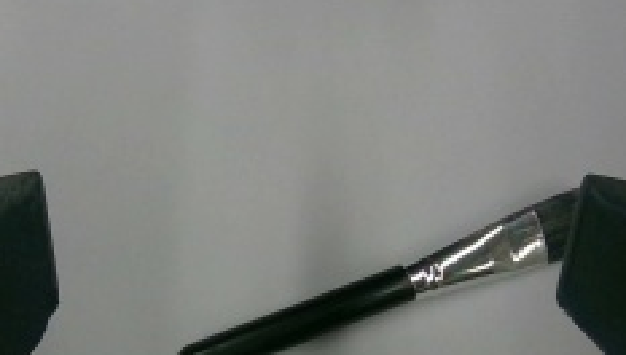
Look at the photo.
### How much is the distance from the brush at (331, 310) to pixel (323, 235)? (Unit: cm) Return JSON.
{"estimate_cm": 3}

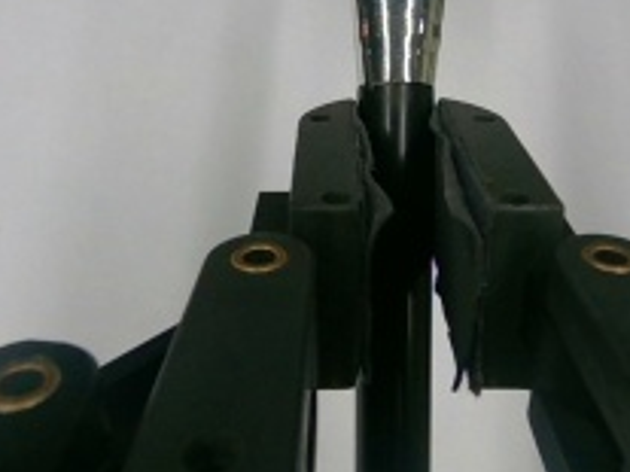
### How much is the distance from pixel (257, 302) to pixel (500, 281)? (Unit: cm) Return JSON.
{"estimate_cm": 3}

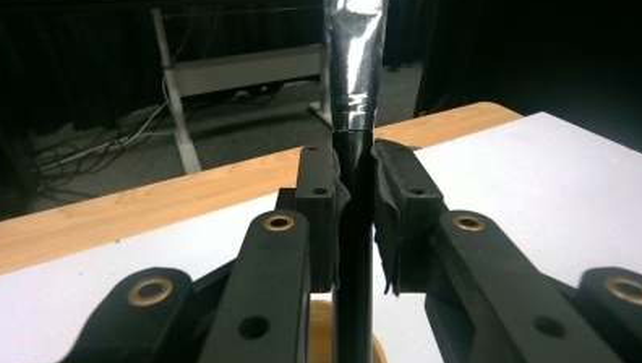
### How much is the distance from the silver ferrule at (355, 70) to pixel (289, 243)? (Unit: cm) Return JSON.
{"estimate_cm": 5}

